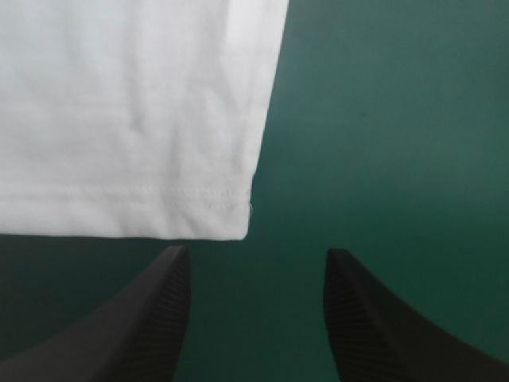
- Looking at the gripper, is the T-shirt at 135,99 off to its left or its right?
- left
- If the gripper moves 10 centimetres in the direction it points, is it still short of the T-shirt at 135,99, or not?
- nope
- how much up/down does the arm need to go, in the end effector's frame, to face the T-shirt at 135,99 straight on
[centimeters] No need to be exact. Don't use digits.
- four centimetres up
